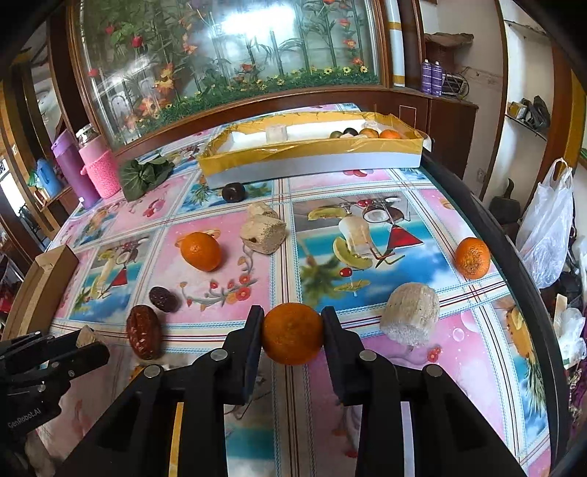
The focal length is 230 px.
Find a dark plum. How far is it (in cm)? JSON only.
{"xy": [233, 192], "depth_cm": 24.2}
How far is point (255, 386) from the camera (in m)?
0.12
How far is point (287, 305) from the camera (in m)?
0.11
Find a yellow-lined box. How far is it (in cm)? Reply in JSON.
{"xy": [312, 161], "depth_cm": 25.2}
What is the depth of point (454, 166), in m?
1.12
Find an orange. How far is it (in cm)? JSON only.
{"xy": [292, 334], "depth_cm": 9.9}
